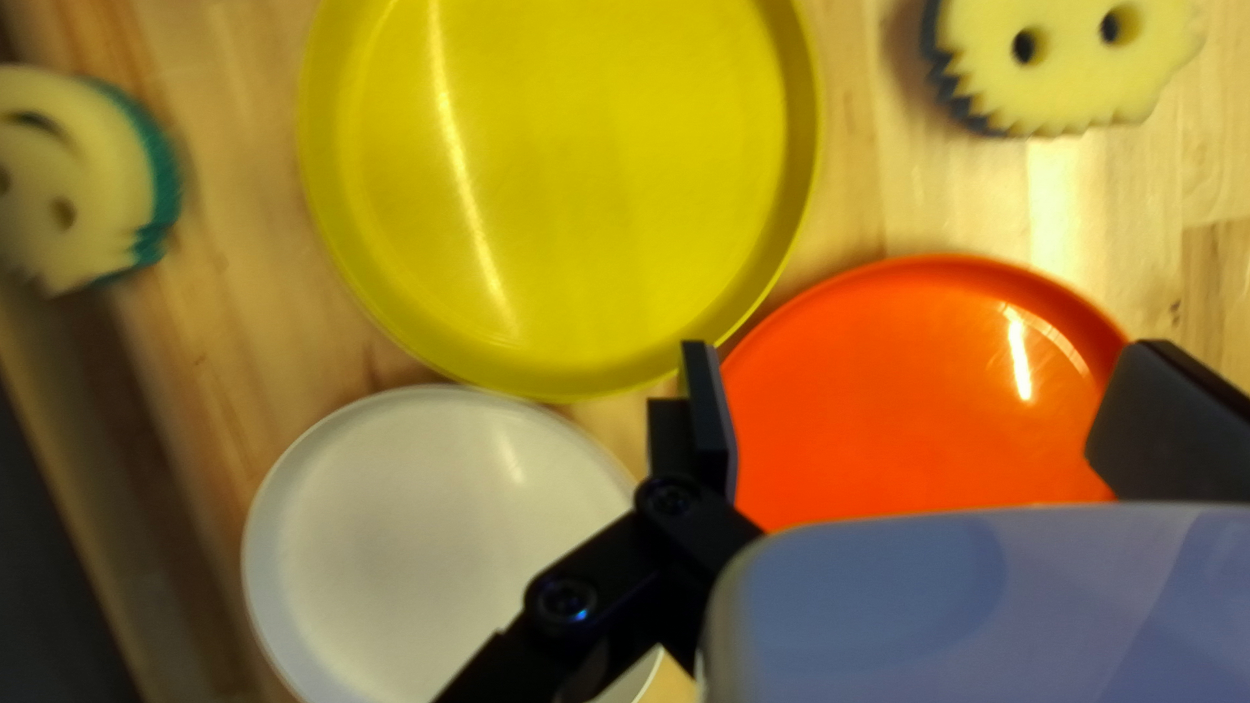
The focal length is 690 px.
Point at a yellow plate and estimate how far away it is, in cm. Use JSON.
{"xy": [557, 145], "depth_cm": 34.8}
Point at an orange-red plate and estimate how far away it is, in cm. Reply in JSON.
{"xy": [918, 379], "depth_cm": 36.7}
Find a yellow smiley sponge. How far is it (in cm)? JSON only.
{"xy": [1052, 67], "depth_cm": 29.1}
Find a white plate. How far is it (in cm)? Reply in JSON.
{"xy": [436, 491], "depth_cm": 40.7}
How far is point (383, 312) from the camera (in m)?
0.361
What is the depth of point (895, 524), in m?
0.077
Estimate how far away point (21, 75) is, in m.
0.312
